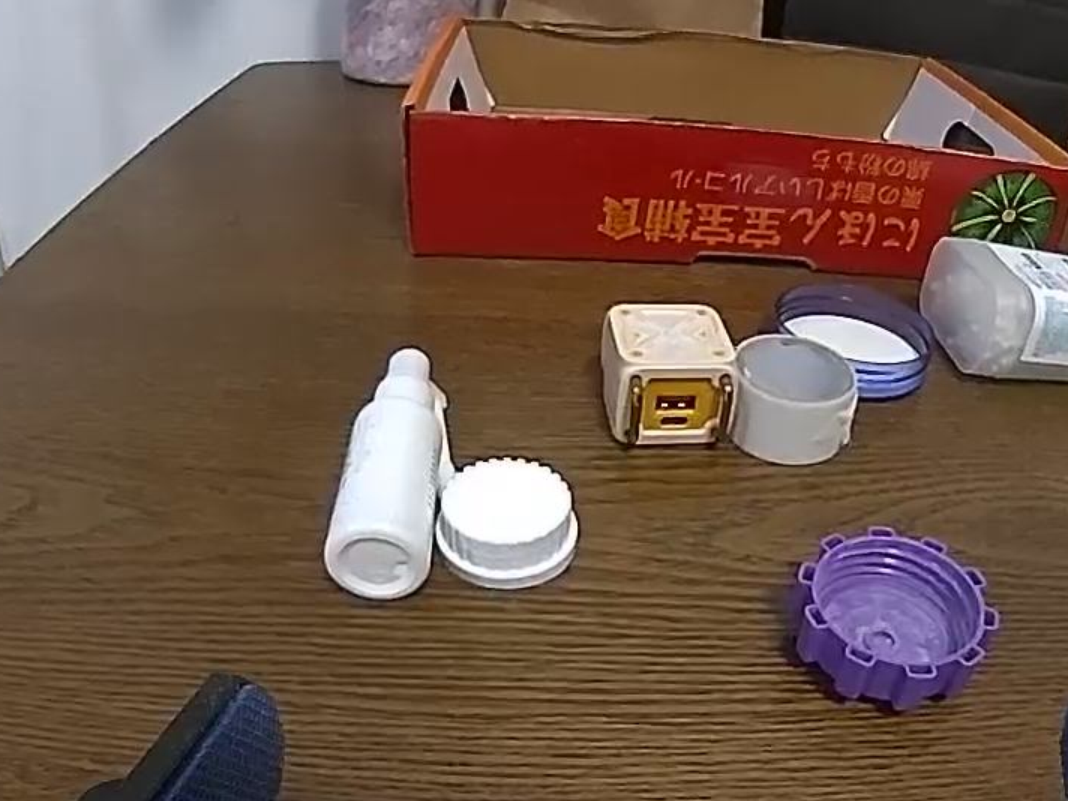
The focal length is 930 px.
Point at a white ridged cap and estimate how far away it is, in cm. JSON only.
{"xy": [504, 525], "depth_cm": 24.7}
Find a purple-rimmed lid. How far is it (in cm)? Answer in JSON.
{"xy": [896, 621], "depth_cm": 23.9}
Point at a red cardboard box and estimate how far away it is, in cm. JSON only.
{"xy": [662, 147], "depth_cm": 39.1}
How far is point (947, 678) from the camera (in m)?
0.22
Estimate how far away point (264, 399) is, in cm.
30.9
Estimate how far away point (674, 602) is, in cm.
25.2
